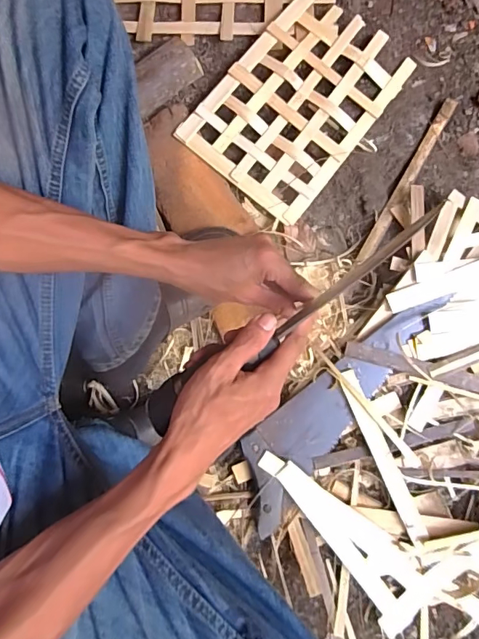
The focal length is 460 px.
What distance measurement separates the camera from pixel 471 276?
64.9 centimetres

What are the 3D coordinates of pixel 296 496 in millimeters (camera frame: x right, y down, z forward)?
(72, 216, 630)

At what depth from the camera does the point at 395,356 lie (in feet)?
2.12

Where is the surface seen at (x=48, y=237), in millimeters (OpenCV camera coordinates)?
(-161, -71, 377)

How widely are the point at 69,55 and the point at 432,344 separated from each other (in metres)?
0.56

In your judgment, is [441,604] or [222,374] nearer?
[222,374]

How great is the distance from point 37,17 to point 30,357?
0.30m

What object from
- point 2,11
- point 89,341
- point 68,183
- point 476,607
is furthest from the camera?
point 476,607

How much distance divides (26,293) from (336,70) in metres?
0.58

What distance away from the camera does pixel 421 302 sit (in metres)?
0.65

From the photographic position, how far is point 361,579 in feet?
2.06

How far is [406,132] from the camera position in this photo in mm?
698

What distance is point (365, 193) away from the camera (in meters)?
0.71

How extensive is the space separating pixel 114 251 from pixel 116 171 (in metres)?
0.12

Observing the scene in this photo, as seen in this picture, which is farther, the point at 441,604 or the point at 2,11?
the point at 441,604

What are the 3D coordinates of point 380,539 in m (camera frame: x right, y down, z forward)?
(0.176, 0.269, 0.636)

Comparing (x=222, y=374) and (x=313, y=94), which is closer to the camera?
(x=222, y=374)

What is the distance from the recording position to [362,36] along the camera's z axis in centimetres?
69.5

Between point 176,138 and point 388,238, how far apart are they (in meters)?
0.36

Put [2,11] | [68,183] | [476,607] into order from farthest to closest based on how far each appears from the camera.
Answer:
[476,607], [68,183], [2,11]

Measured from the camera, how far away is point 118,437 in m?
0.56

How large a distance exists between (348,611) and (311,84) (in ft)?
2.42

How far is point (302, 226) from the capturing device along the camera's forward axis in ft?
2.32
